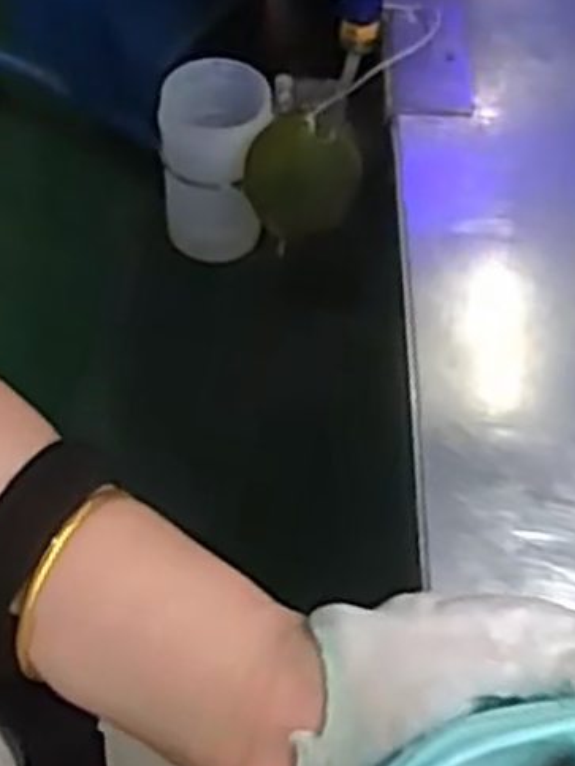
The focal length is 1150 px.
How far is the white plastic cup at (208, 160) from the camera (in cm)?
77.2
